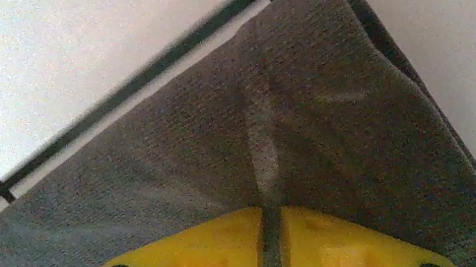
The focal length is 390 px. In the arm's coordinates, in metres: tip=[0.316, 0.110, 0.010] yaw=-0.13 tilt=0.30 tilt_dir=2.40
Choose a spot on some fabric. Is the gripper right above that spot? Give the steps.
Fabric: pixel (309, 113)
Where the gripper would land: (275, 224)
Error right in the image: about 0.009 m
Error up in the image: about 0.030 m
Image right, in the arm's axes = (cos(yaw), sin(yaw)) = (cos(-0.13), sin(-0.13)) = (0.992, -0.130)
Image up, in the arm's axes = (-sin(yaw), cos(yaw)) = (0.130, 0.992)
Move = error right * image right + error up * image up = 0.009 * (0.992, -0.130) + 0.030 * (0.130, 0.992) = (0.013, 0.029) m
New position = tip + move = (0.316, 0.110) + (0.013, 0.029) = (0.329, 0.139) m
Distance to move = sqrt(0.013^2 + 0.029^2) = 0.032 m
Lined up (within 0.02 m)? 0.032 >= 0.02, so no
